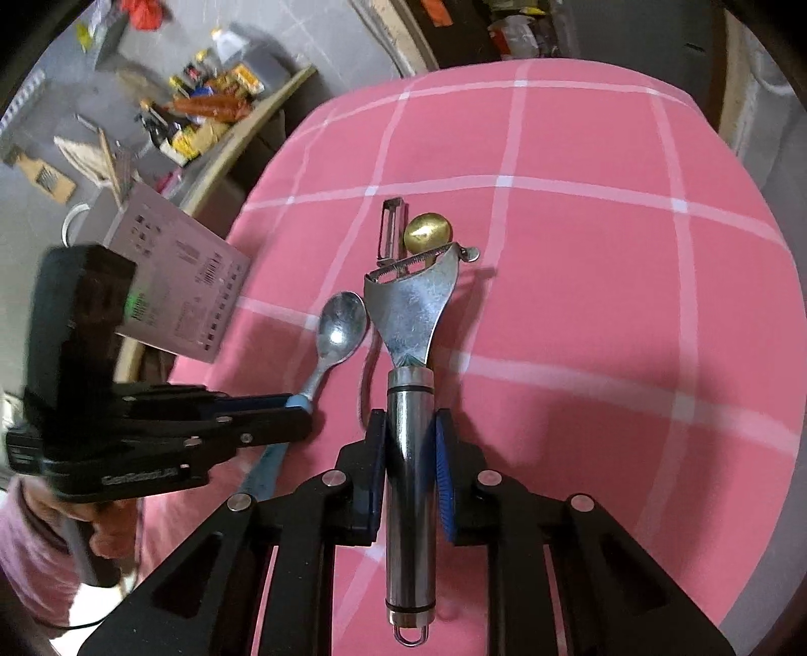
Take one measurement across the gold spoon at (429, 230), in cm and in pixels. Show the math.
Real size ≈ 2.8 cm
Edges: (403, 240), (450, 223)
Size in the image = √((450 − 403)² + (240 − 223)²) = 50 px
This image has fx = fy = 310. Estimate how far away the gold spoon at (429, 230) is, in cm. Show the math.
Distance = focal length × real size / size in the image = 310 × 2.8 / 50 = 17.4 cm
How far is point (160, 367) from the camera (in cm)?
52.2
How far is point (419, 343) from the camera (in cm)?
11.9
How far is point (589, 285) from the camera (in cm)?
11.9
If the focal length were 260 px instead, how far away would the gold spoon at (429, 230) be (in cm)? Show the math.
Distance = focal length × real size / size in the image = 260 × 2.8 / 50 = 14.6 cm
